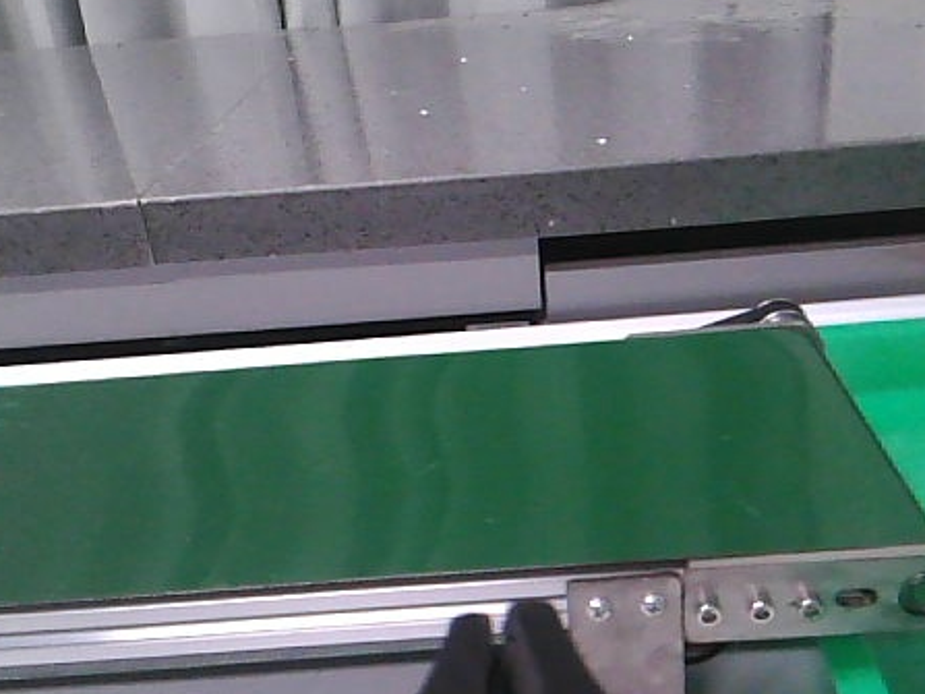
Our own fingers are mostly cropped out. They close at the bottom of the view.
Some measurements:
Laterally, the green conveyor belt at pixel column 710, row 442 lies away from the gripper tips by 3 inches right.
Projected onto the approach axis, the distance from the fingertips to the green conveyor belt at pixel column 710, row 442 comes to 9 inches.
